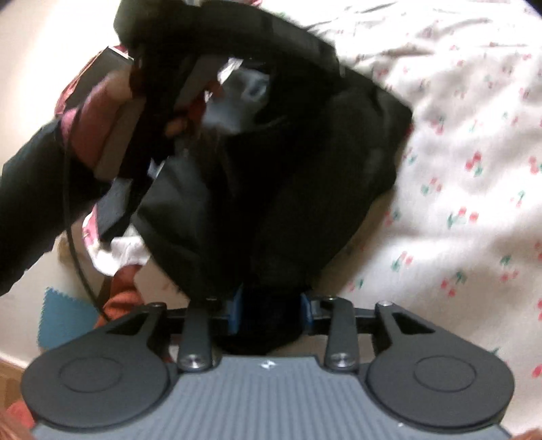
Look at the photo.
Point (x=320, y=346) sits 120 mm from the camera.
The distance between the camera and the bed sheet located at (x=467, y=176) comes out to 108 mm.
In the comparison between point (x=437, y=231) and point (x=371, y=327), the closer to the camera is point (x=371, y=327).
Point (x=110, y=61) appears at a camera distance of 1258 mm.
The bed sheet located at (x=467, y=176) and point (x=110, y=61) are 2047 mm apart.
